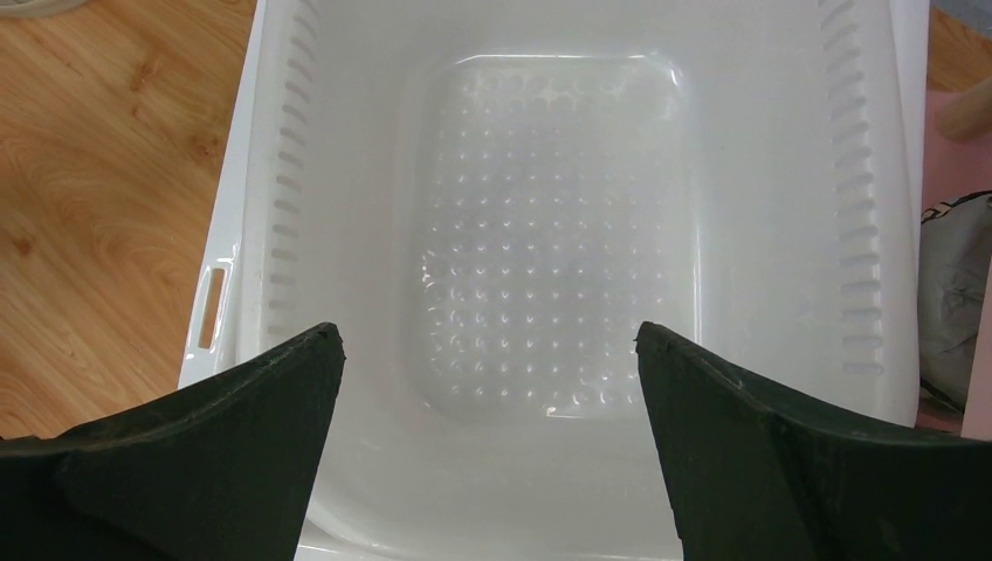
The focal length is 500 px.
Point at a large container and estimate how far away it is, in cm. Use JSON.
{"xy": [552, 170], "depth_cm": 37.7}
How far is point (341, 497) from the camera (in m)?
0.217
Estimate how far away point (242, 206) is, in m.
0.237
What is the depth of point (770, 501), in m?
0.079
